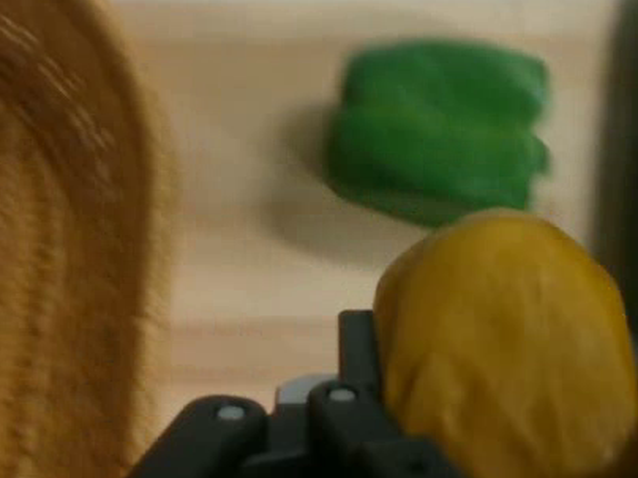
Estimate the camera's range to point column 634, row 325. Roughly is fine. The depth of point column 634, row 325 is 0.36 m.
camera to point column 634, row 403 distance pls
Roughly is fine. Point column 634, row 403 lies at roughly 0.14 m from the camera.
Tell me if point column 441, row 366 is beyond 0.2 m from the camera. No
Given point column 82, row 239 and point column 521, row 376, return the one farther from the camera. Out of point column 82, row 239 and point column 521, row 376, the one further from the camera is point column 82, row 239.
